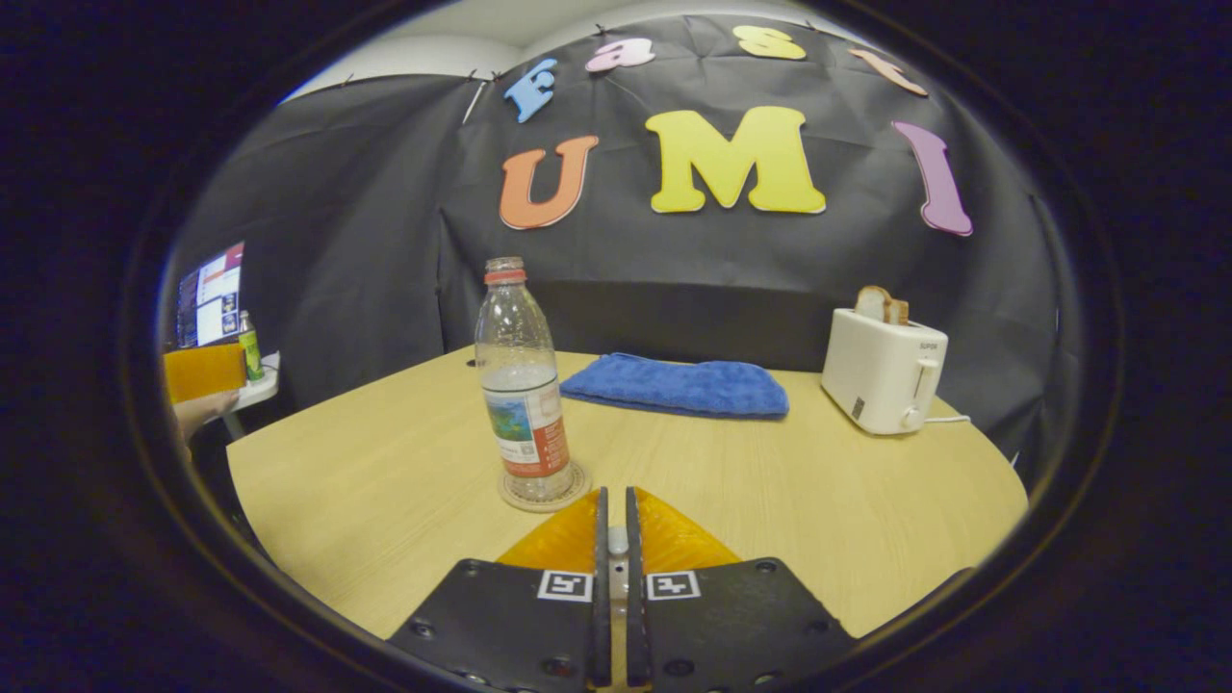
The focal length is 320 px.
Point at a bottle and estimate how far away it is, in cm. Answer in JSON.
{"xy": [515, 357], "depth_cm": 21.9}
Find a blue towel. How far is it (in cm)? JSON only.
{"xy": [716, 388], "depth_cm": 46.9}
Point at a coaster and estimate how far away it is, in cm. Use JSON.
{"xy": [579, 484], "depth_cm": 28.4}
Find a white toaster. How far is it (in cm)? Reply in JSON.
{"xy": [883, 357], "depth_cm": 31.0}
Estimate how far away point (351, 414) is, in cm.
42.9
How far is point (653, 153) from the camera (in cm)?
58.4
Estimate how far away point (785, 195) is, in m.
0.48
